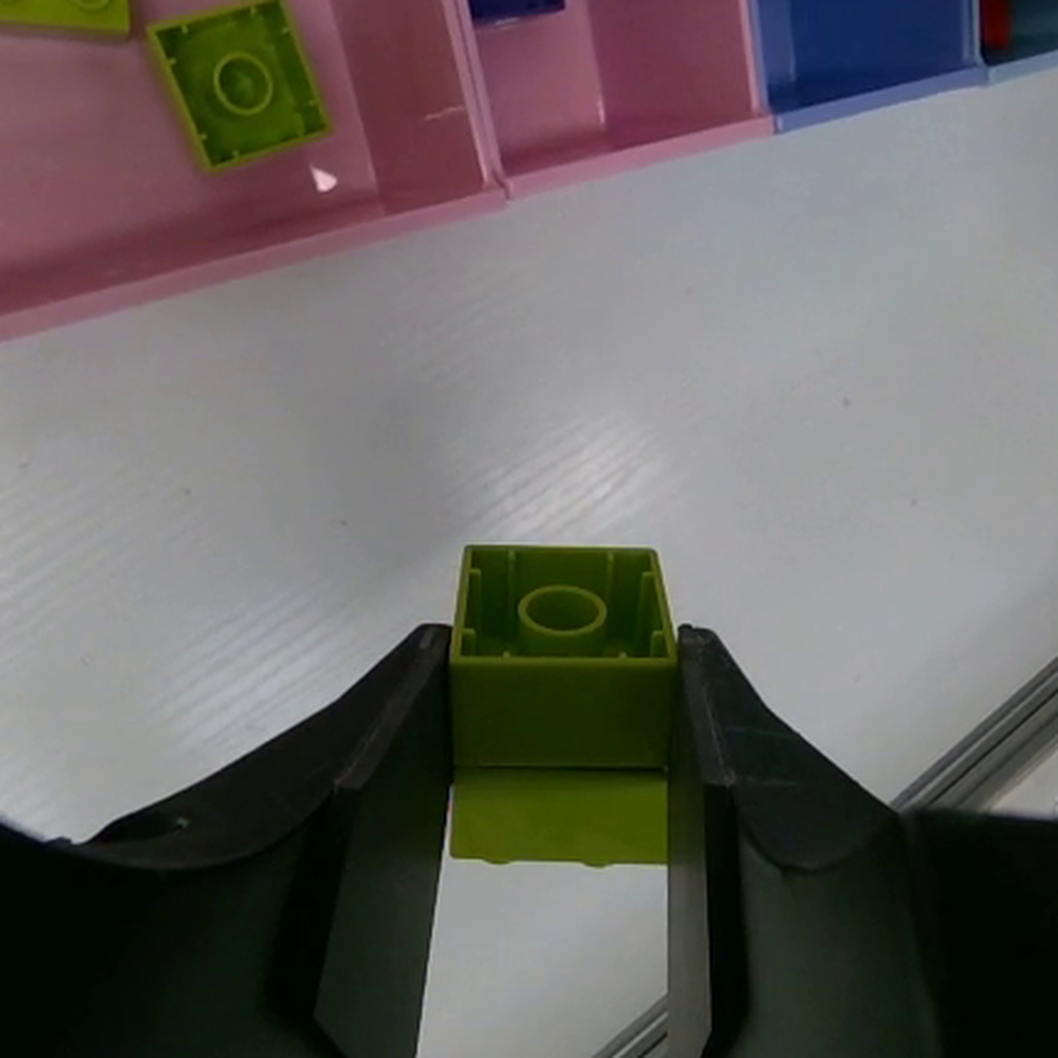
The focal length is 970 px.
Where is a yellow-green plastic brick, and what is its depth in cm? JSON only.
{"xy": [231, 62], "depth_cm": 22.1}
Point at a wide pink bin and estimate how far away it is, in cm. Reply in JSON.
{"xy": [3, 185], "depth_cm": 22.1}
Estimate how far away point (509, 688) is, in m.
0.133
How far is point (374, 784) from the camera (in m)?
0.092
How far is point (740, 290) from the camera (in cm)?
33.2
